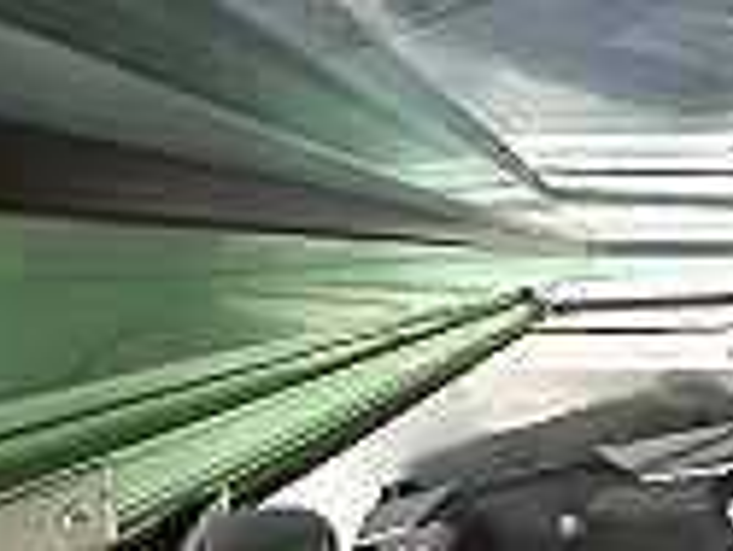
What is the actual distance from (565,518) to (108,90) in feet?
2.29

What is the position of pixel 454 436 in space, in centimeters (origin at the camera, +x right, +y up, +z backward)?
(16.0, -29.8, -99.3)

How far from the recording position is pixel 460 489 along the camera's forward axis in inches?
29.67

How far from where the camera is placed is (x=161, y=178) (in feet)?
0.44

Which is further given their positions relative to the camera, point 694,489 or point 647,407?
point 647,407

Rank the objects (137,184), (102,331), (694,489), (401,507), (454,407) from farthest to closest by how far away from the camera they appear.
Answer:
(454,407) > (401,507) > (694,489) > (102,331) > (137,184)

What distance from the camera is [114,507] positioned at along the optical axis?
0.573ft

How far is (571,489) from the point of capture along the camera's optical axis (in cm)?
67.4

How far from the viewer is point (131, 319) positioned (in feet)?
0.55

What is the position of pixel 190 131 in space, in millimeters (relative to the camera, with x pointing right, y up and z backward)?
(-53, 43, -155)

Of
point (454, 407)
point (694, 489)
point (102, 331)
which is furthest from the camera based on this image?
point (454, 407)

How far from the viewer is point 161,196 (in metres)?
0.13

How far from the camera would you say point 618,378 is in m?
0.86

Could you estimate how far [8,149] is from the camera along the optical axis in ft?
0.34

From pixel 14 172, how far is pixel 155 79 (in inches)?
2.68

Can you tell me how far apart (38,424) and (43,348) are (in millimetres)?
24

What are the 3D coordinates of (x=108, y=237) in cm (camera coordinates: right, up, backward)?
(-7.2, 1.1, -14.4)

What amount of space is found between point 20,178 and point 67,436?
0.09 metres

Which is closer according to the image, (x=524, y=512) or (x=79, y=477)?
(x=79, y=477)

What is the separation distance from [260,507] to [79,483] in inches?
3.01

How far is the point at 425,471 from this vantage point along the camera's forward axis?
1.01 m

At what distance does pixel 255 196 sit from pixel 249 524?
92 millimetres
